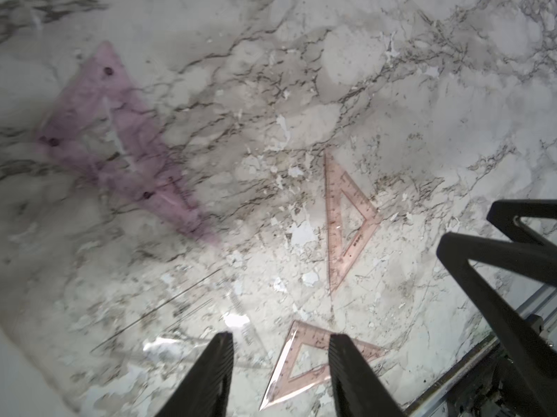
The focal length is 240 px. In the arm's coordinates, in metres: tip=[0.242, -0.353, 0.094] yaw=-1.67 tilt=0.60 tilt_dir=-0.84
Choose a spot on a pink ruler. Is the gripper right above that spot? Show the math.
Pink ruler: pixel (149, 182)
Spot straight below the gripper: (231, 281)
Gap right in the picture ≈ -0.051 m
Gap up in the picture ≈ 0.065 m
Picture right, in the arm's axes = (cos(yaw), sin(yaw)) = (cos(-1.67), sin(-1.67)) = (-0.099, -0.995)
Picture up, in the arm's axes = (-sin(yaw), cos(yaw)) = (0.995, -0.099)
Move = gap right · picture right + gap up · picture up = -0.051 · (-0.099, -0.995) + 0.065 · (0.995, -0.099) = (0.070, 0.044) m
New position = tip + move = (0.242, -0.353) + (0.070, 0.044) = (0.312, -0.309) m
Distance to move = √(0.070² + 0.044²) = 0.083 m
Lined up (within 0.02 m)? 0.083 ≥ 0.02, so no
